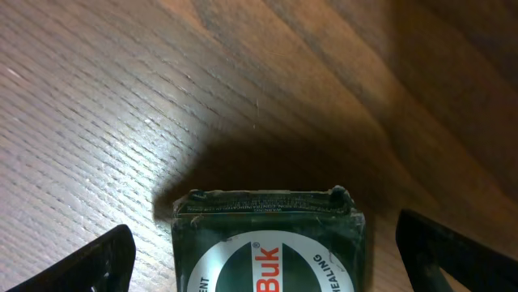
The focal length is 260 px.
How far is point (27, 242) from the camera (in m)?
0.114
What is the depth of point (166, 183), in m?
0.105
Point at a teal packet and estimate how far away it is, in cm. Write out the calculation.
Position in the image: (263, 240)
Edges: (172, 239), (364, 239)
Size in the image = 364 − 172 = 192 px
Real size ≈ 6.0 cm
Depth = focal length × real size / size in the image = 260 × 6.0 / 192 = 8.1 cm
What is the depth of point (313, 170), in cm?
10.2
